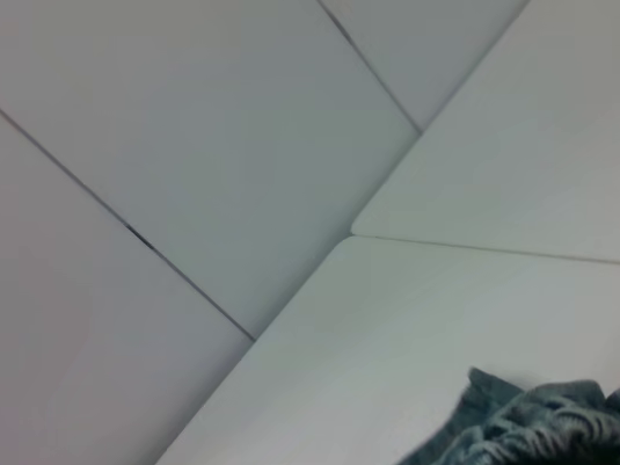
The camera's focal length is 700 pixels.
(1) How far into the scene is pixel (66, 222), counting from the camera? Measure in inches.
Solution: Around 32.1 in
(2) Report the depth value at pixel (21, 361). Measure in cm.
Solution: Around 80.8 cm
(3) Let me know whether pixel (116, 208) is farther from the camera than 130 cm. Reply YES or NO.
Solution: NO
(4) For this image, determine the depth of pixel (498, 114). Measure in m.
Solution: Around 0.906 m
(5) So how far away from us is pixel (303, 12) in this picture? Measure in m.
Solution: Around 0.921 m
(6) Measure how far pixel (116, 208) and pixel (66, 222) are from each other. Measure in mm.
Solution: Around 58 mm
